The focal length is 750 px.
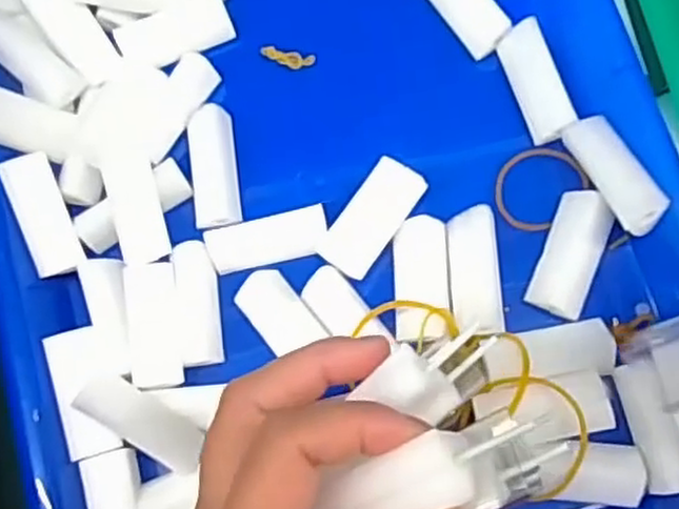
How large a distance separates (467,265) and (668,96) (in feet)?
0.333

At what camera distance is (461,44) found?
0.307 meters

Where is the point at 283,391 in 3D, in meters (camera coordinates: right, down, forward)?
(-0.015, 0.038, 0.209)

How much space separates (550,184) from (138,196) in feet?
0.513

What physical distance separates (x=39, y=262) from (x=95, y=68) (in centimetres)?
8.1

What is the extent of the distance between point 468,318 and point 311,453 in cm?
11.0

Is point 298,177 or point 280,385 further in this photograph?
point 298,177

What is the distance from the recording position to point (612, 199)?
0.871 feet

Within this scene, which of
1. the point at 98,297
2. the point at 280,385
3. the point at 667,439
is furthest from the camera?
the point at 98,297

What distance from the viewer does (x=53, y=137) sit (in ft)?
0.970

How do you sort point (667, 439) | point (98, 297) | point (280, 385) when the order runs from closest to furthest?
point (280, 385)
point (667, 439)
point (98, 297)

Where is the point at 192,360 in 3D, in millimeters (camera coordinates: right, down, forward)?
(-54, 39, 278)

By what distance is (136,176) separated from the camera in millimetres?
285

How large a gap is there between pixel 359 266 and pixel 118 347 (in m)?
0.092

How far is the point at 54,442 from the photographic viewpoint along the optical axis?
263 millimetres

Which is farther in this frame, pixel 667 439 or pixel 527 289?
pixel 527 289

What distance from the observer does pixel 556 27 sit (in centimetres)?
29.6

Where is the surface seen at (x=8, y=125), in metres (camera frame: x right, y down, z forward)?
(-0.125, -0.048, 0.288)

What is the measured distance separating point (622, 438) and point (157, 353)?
169 mm

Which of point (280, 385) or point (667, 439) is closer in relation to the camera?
point (280, 385)

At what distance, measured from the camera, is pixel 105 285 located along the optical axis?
0.921 ft

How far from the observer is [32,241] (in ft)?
0.928

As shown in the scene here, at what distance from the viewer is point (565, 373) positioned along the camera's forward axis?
10.36 inches
